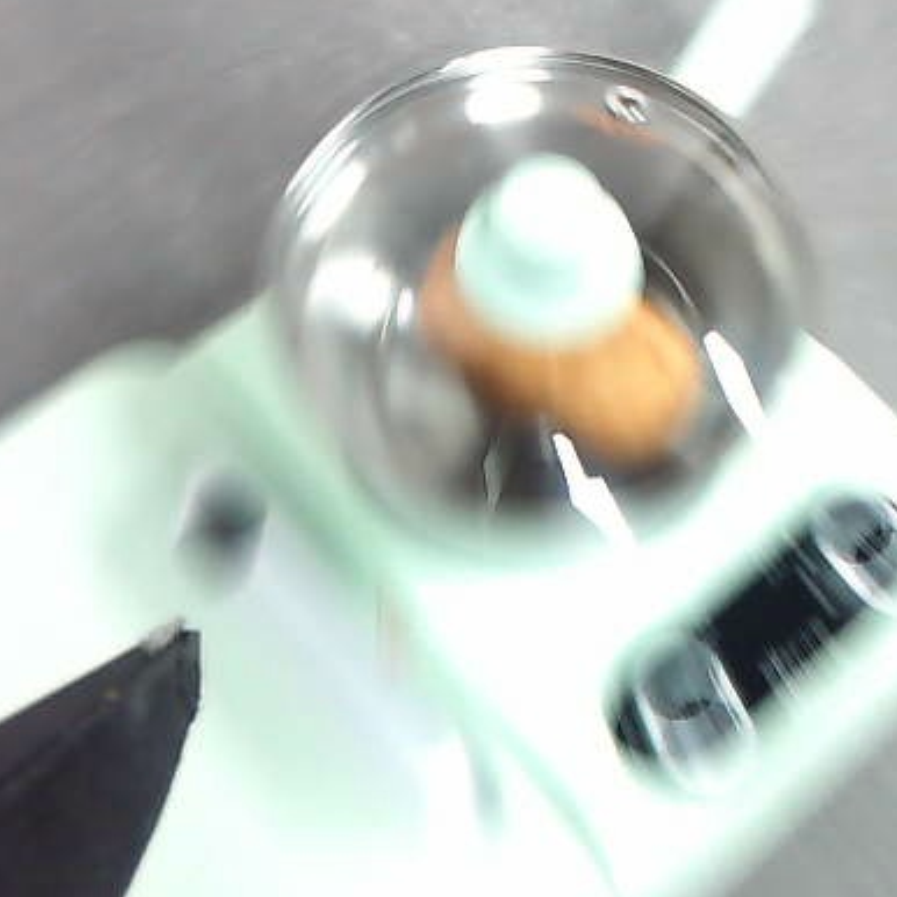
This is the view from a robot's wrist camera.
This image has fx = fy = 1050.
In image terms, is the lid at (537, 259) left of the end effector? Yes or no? yes
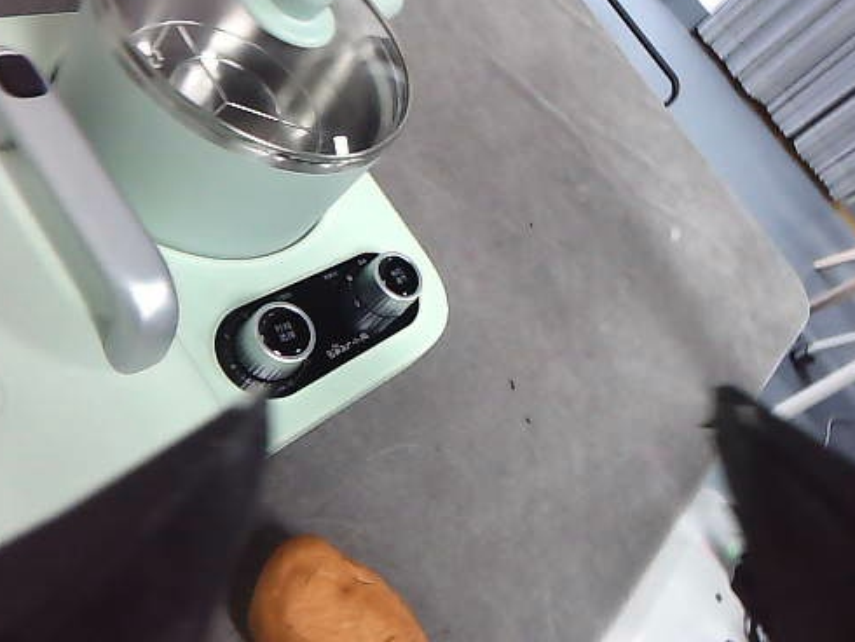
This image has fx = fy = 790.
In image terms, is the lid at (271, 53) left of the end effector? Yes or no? yes
